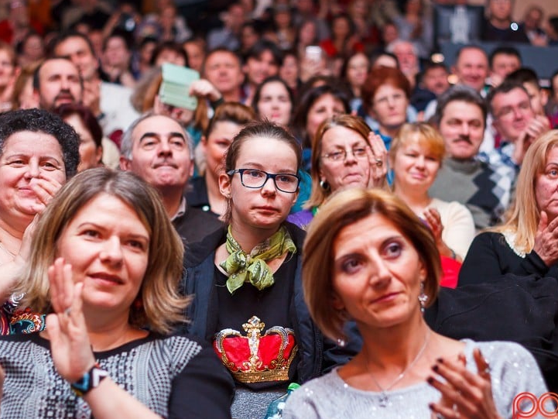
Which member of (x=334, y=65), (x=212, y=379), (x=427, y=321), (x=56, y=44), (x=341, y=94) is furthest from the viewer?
(x=334, y=65)

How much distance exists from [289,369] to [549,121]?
283cm

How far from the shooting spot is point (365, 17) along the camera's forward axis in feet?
30.0

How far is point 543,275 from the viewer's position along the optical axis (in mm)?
2916

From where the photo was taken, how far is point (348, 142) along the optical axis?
3504 millimetres

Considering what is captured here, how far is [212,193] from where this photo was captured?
3952mm

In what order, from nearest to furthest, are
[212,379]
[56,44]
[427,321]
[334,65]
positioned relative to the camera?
[212,379] → [427,321] → [56,44] → [334,65]

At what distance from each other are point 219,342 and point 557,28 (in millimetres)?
8163

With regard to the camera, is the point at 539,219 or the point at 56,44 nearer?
the point at 539,219

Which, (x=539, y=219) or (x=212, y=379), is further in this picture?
(x=539, y=219)

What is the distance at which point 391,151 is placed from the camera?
158 inches

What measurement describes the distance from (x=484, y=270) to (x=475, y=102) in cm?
180

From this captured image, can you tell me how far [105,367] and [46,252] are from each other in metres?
0.31

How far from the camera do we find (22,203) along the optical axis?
257cm

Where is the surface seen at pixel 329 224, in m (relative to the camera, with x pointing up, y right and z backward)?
(-0.03, 0.11, -1.98)

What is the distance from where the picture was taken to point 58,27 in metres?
9.24

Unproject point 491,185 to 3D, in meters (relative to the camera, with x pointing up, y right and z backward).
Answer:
(0.11, 0.99, -4.31)

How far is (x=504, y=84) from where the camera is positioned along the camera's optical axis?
4921 mm

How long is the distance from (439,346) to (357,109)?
353 centimetres

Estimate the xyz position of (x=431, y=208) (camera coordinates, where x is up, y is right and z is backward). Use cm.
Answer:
(0, 54, -328)

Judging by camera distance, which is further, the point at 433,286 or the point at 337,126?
the point at 337,126

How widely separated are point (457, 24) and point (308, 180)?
5.73m

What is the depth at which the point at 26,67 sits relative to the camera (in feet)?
15.5
